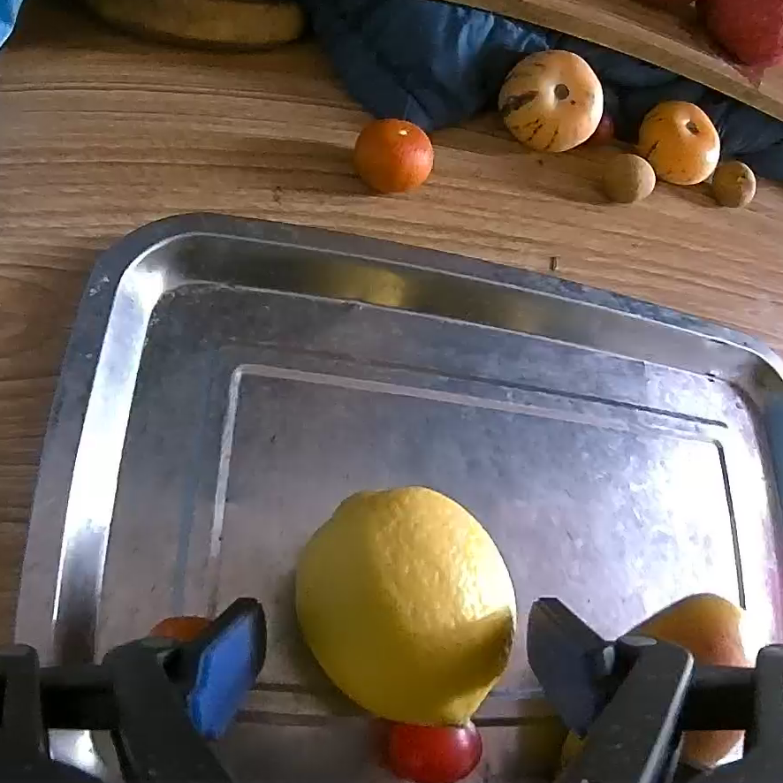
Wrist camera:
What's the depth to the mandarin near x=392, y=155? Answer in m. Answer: 0.238 m
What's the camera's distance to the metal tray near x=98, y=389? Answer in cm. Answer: 18.0 cm
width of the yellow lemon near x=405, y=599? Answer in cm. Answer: 5.6 cm
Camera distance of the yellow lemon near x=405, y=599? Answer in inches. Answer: 5.6 in
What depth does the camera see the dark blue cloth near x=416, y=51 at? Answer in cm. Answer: 25.5 cm
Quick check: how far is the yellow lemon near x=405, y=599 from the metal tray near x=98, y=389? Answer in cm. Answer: 11.1 cm
